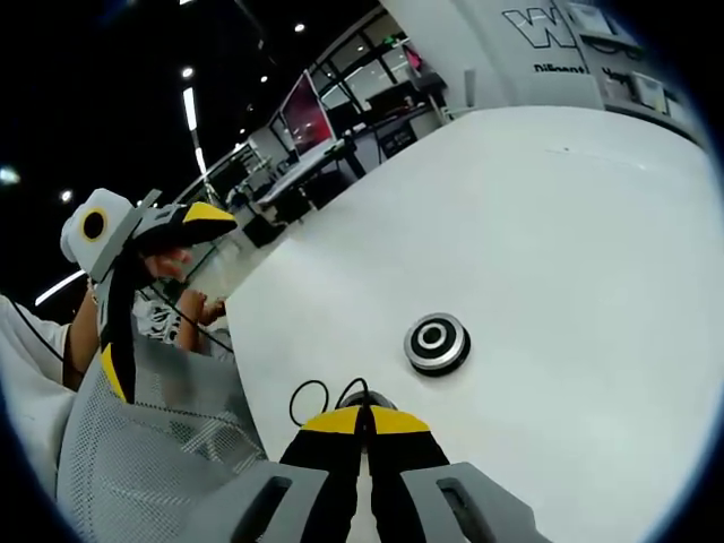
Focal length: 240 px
How far does point (281, 281) lie from the point of view of this shot?
(a) 380 mm
(b) 629 mm
(a) 380 mm
i need the depth for point (475, 232)
(a) 226 mm
(b) 55 mm
(c) 111 mm
(a) 226 mm
Is point (348, 273) or point (470, 134) the nearer one?
(a) point (348, 273)
(b) point (470, 134)
(a) point (348, 273)
Estimate how far point (368, 265) lies from point (470, 134) in the physical scene.
(a) 193 mm
(b) 318 mm
(c) 117 mm
(d) 522 mm
(d) 522 mm
What's the 3D distance point (352, 348) to point (475, 232)?
(a) 72 mm
(b) 261 mm
(c) 170 mm
(d) 110 mm
(c) 170 mm
Of point (352, 348) and point (322, 312), which has the smaller depth?
(a) point (352, 348)
(b) point (322, 312)
(a) point (352, 348)
What is the depth value of point (368, 265)?
(a) 616 mm
(b) 280 mm
(c) 1355 mm
(b) 280 mm
